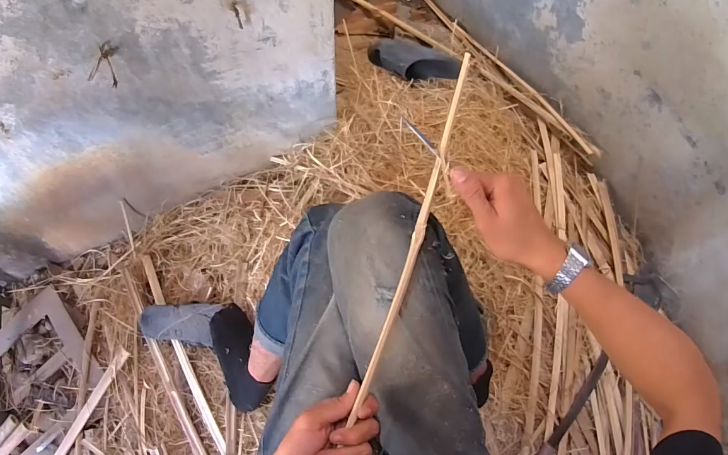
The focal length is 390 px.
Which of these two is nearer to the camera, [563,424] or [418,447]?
[418,447]

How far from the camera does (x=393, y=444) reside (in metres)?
0.42

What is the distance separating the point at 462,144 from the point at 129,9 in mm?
841

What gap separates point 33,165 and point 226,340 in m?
0.58

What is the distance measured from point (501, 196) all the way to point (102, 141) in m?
0.76

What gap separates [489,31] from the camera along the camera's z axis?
3.887 ft

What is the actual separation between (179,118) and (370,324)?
1.976 feet

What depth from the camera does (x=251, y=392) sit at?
71.5 centimetres

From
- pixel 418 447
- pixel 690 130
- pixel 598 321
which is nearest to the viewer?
pixel 598 321

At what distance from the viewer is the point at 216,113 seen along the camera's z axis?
76.4 centimetres

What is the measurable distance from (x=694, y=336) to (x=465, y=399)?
900 mm

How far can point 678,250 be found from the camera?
774 millimetres

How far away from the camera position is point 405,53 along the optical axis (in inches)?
38.01

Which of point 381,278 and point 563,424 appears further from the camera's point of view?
point 563,424

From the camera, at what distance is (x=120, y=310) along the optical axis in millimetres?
846

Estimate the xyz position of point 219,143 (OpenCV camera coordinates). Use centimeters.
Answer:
(-33.5, -19.1, 84.4)

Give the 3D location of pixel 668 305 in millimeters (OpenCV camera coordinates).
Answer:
(869, 243, 845)

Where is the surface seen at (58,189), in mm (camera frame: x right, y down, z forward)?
(-704, -70, 693)

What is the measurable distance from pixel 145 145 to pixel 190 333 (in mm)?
440

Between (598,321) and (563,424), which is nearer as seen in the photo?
(598,321)

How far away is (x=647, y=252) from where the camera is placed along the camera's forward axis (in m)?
0.90

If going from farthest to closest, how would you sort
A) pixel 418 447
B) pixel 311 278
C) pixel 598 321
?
pixel 311 278 → pixel 418 447 → pixel 598 321

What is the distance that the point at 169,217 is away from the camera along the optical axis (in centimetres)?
95.4
